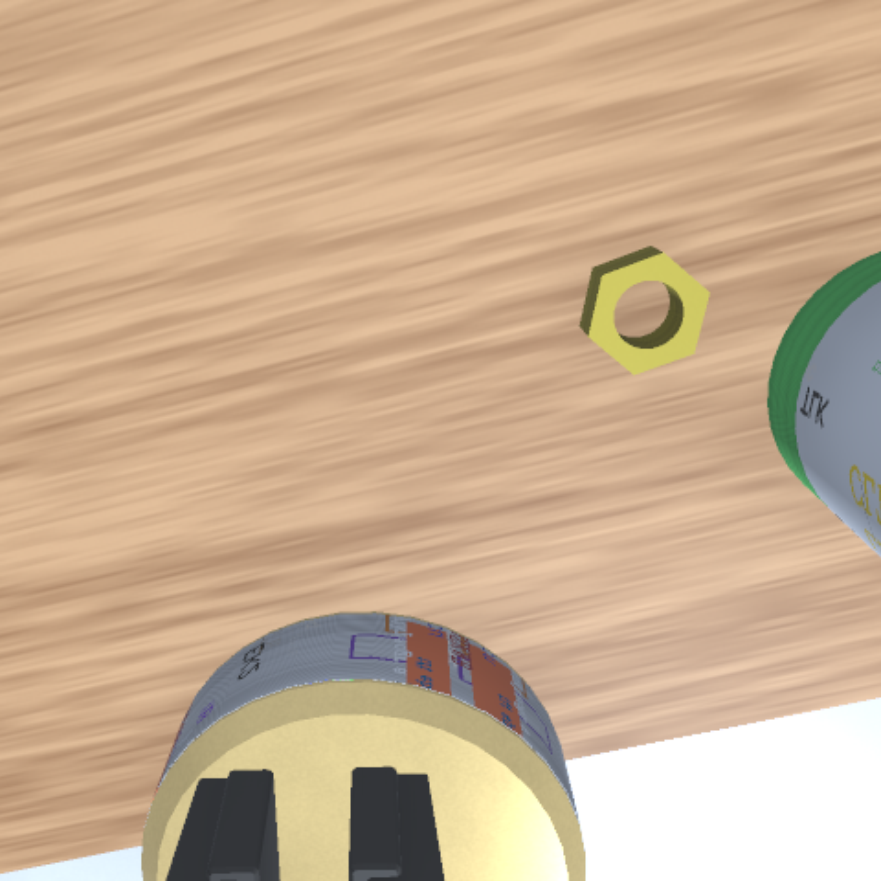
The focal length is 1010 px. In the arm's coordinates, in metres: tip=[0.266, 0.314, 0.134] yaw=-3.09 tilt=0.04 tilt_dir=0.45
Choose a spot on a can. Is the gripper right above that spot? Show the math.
Can: at (379, 714)
Where the gripper would land: (346, 596)
Offset right in the picture ≈ 0.007 m
Offset up in the picture ≈ -0.005 m
Picture right, in the arm's axes = (cos(yaw), sin(yaw)) = (cos(-3.09), sin(-3.09)) = (-0.999, -0.052)
Picture up, in the arm's axes = (-sin(yaw), cos(yaw)) = (0.052, -0.999)
Move = offset right · picture right + offset up · picture up = 0.007 · (-0.999, -0.052) + (-0.005) · (0.052, -0.999) = (-0.007, 0.005) m
New position = tip + move = (0.266, 0.314) + (-0.007, 0.005) = (0.259, 0.319) m
Distance to move = √((-0.007)² + 0.005²) = 0.009 m
Lined up (within 0.02 m)? 0.009 < 0.02, so yes
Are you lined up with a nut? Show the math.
Nut: at (670, 329)
Where the gripper would land: (346, 596)
Offset right in the picture ≈ 0.061 m
Offset up in the picture ≈ 0.057 m
Picture right, in the arm's axes = (cos(yaw), sin(yaw)) = (cos(-3.09), sin(-3.09)) = (-0.999, -0.052)
Picture up, in the arm's axes = (-sin(yaw), cos(yaw)) = (0.052, -0.999)
Move = offset right · picture right + offset up · picture up = 0.061 · (-0.999, -0.052) + 0.057 · (0.052, -0.999) = (-0.058, -0.060) m
New position = tip + move = (0.266, 0.314) + (-0.058, -0.060) = (0.208, 0.254) m
Distance to move = √((-0.058)² + (-0.060)²) = 0.083 m
Lined up (within 0.02 m)? 0.083 ≥ 0.02, so no
